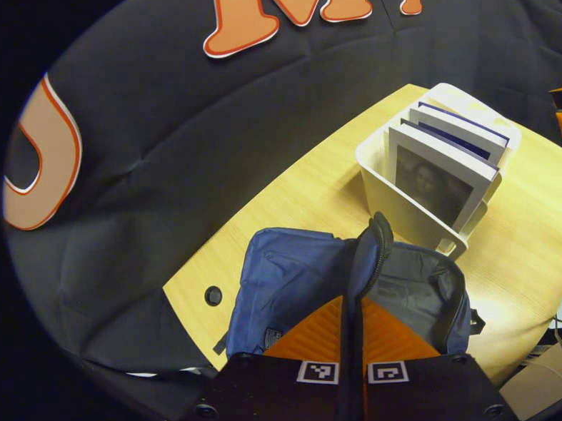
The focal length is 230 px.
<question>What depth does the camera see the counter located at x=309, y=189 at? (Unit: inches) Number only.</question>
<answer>22.3</answer>
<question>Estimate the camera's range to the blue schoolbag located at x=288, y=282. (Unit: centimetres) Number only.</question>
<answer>37.0</answer>
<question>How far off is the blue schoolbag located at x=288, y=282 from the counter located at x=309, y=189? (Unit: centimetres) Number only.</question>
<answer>28.4</answer>
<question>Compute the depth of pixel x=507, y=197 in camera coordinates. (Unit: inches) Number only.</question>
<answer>12.9</answer>
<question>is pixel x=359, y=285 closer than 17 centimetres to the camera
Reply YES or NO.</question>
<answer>YES</answer>
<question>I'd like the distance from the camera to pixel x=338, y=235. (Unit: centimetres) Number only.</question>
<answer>47.5</answer>
